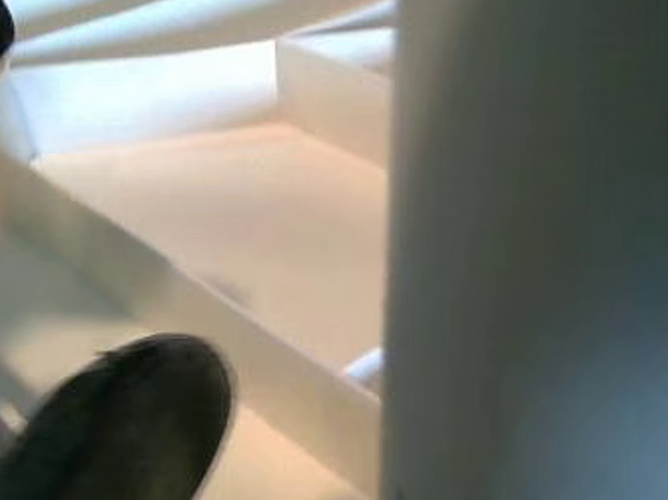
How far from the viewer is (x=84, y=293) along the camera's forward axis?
238mm

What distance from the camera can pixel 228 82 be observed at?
329mm

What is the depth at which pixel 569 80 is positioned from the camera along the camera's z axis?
0.139 feet

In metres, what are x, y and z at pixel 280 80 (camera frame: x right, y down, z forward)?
(-0.022, -0.070, 0.333)

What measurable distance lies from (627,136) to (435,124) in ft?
0.044

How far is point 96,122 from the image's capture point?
1.056 feet

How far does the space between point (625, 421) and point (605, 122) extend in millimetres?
19

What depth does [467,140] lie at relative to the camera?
0.161 feet

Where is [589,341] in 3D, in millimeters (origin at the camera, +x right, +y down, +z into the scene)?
(15, 6, 48)

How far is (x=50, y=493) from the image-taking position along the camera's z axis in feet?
0.219

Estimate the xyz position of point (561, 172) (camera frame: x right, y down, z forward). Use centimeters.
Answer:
(1.3, -0.4, 4.5)

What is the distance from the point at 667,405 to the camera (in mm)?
47

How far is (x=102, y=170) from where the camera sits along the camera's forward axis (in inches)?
12.16

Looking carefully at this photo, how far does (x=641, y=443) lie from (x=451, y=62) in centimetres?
2.6

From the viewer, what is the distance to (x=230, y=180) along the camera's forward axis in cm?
30.3
